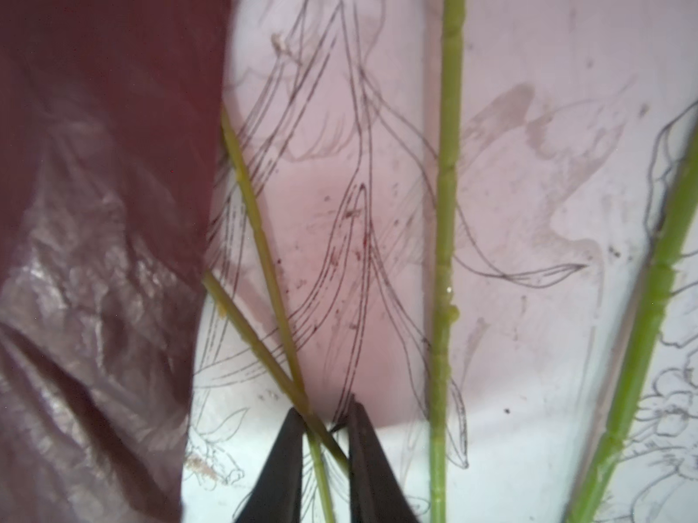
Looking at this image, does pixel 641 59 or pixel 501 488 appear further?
pixel 501 488

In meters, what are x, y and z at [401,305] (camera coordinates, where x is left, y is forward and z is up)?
(-0.015, 0.089, -0.012)

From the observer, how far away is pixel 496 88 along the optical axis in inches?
2.97

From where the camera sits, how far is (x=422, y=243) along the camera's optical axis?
84 millimetres

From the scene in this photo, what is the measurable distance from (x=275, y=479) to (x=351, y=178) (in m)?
0.069

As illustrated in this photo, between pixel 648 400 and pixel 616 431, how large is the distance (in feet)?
0.048

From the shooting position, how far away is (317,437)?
0.098m

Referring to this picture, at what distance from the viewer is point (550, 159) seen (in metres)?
0.081

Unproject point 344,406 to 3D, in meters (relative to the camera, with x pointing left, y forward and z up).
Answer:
(0.002, 0.096, -0.044)

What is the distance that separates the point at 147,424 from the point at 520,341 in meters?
0.120

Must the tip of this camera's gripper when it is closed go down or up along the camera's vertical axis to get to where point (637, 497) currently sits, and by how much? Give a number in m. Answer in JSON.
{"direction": "down", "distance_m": 0.028}

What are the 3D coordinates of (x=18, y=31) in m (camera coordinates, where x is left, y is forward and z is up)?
(0.071, 0.056, 0.046)

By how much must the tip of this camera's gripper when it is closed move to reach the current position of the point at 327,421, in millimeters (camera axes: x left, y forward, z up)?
(-2, 2, -1)

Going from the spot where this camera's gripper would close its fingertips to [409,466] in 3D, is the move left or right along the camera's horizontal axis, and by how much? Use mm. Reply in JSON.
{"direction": "right", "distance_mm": 30}

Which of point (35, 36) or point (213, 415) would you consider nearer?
point (35, 36)

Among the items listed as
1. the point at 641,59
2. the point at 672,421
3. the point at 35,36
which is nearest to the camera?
the point at 35,36

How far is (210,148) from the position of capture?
0.072m

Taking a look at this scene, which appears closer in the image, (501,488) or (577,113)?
(577,113)

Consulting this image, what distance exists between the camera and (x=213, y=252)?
0.080 metres

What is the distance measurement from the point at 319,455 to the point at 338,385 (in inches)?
1.04

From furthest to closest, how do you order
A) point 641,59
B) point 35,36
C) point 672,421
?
point 672,421 → point 641,59 → point 35,36

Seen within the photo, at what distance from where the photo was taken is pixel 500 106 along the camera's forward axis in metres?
0.077

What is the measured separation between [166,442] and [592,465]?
0.141 metres

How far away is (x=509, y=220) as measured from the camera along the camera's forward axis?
3.33 inches

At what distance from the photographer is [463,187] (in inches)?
3.20

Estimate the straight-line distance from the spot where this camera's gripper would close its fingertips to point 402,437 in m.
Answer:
0.028
